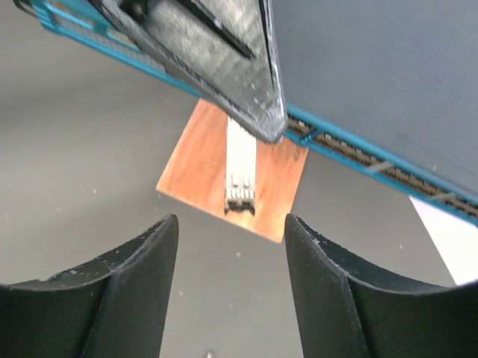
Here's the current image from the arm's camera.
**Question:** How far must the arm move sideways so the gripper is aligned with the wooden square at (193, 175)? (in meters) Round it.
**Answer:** 0.07 left

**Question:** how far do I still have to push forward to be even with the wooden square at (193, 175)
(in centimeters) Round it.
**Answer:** 23

